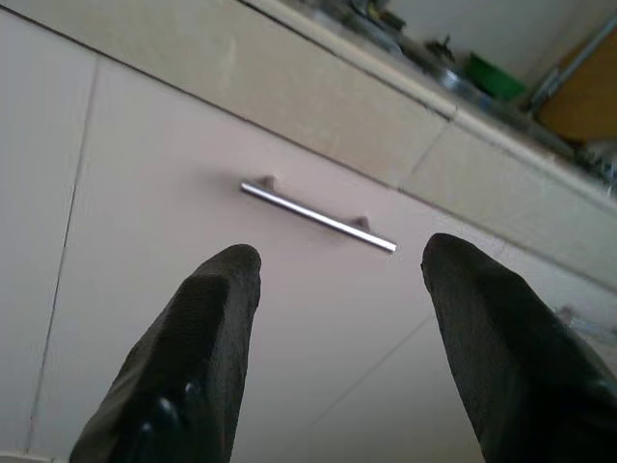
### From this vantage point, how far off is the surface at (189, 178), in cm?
29.9 cm.

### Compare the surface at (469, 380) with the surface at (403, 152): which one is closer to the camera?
The surface at (469, 380).

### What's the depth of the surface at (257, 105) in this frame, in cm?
25.7 cm.

